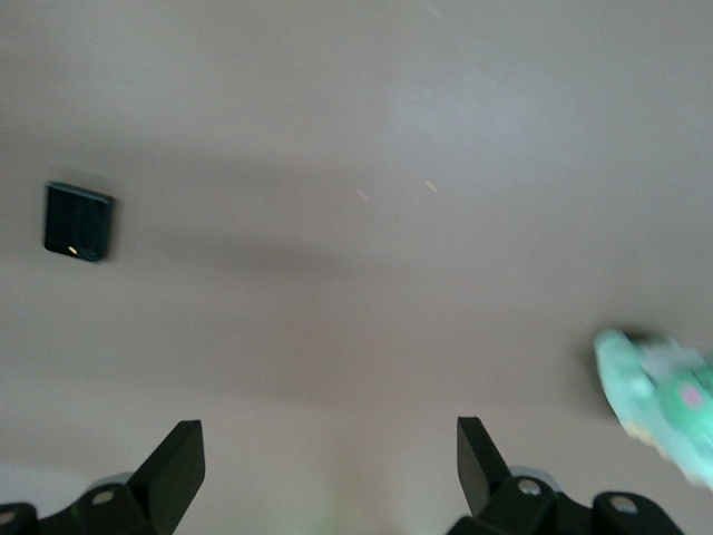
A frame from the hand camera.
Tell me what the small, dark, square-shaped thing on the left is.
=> It looks like a small black block or box with a glossy surface.
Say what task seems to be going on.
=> Unclear, perhaps reaching for an object
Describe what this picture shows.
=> Two black gripper fingers reach in from the bottom over a plain pale grey surface, with a small dark square object on the left and a mint-green, soft-looking object at the right edge.
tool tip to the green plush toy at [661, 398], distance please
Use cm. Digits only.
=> 42.6
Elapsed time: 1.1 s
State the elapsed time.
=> The elapsed time is 1.1 s.
